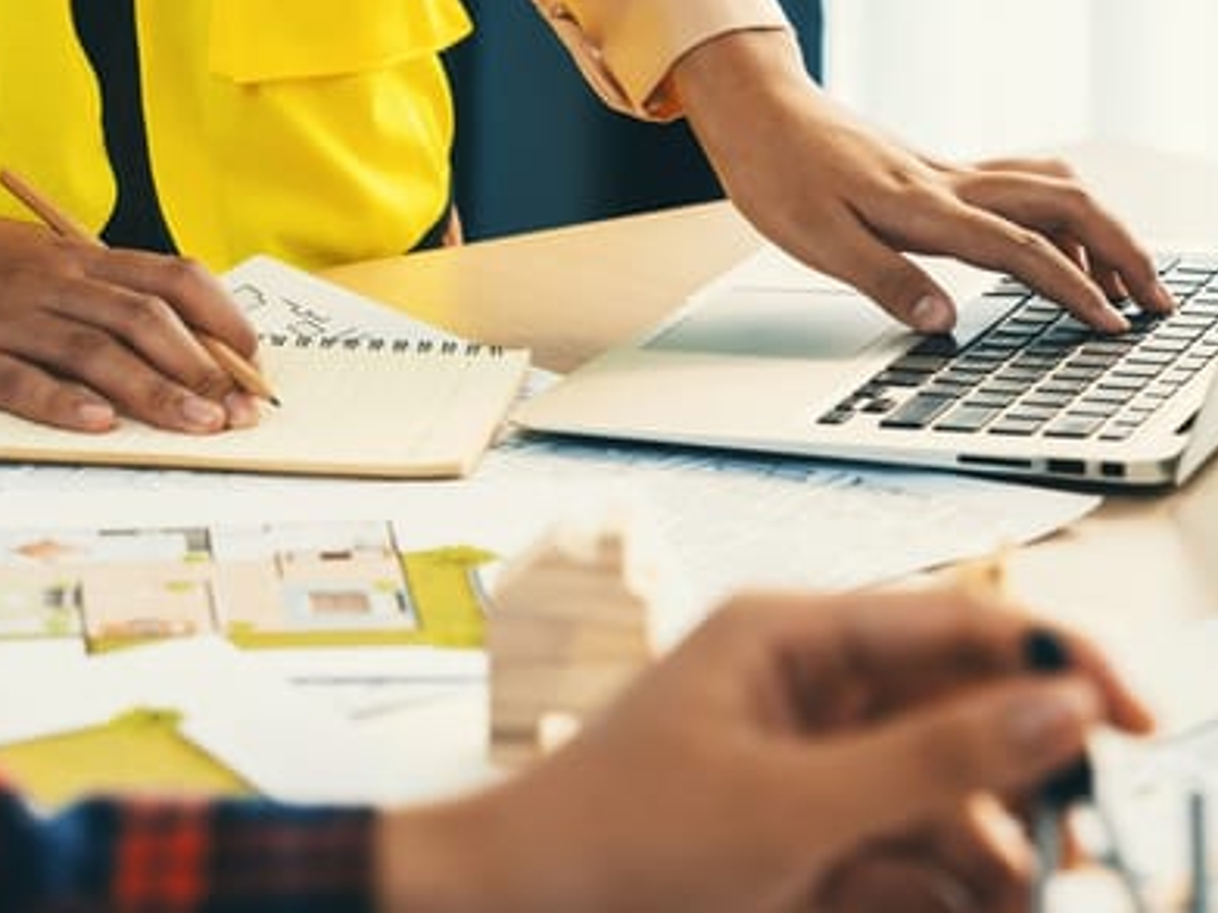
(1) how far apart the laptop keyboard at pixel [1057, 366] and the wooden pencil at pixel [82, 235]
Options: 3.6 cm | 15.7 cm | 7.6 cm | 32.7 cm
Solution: 32.7 cm
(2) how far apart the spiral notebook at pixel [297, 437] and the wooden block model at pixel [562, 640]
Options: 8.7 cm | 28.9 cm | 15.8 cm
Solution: 28.9 cm
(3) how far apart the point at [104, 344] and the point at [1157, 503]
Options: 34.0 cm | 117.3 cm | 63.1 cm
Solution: 34.0 cm
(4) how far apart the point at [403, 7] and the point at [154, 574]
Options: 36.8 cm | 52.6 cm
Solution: 52.6 cm
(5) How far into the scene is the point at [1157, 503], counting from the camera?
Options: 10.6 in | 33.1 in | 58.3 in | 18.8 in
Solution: 58.3 in
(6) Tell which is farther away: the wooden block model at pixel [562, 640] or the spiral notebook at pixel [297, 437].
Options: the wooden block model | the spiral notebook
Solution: the spiral notebook
